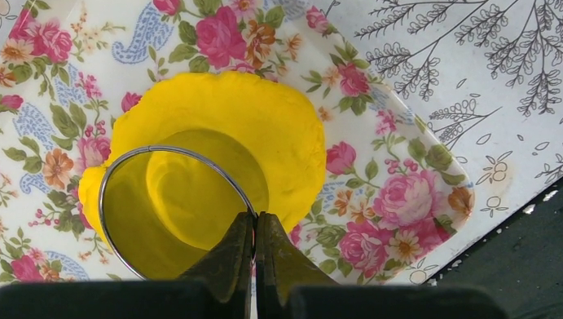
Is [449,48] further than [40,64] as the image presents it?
No

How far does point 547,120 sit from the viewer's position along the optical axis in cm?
15.4

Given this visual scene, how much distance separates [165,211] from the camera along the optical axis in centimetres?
17.2

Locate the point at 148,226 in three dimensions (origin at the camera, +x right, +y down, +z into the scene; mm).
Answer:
(-65, 33, 168)

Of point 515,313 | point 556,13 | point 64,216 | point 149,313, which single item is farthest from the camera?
point 64,216

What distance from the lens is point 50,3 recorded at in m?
0.165

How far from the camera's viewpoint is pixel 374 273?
172 mm

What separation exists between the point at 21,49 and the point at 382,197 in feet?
0.635

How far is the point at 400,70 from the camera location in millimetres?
159

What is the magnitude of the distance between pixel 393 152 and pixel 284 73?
0.062 meters

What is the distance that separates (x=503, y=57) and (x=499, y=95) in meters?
0.016

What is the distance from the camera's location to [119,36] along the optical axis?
0.172 meters

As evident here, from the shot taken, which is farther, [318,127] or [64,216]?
[64,216]

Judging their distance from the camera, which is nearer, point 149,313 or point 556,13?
point 149,313

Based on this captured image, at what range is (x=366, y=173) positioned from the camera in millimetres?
169

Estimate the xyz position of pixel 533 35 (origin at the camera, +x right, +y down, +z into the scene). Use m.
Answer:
(0.101, -0.050, 0.148)

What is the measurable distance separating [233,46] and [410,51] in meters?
0.079

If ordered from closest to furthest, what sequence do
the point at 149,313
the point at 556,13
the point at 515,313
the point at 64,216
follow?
1. the point at 149,313
2. the point at 556,13
3. the point at 515,313
4. the point at 64,216

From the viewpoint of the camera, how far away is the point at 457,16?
0.150 m

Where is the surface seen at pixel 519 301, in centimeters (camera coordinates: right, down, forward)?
(11.7, 7.0, 17.4)

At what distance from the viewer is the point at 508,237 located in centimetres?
16.7

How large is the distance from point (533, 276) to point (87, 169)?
0.757 feet

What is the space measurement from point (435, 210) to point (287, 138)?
7.7 centimetres
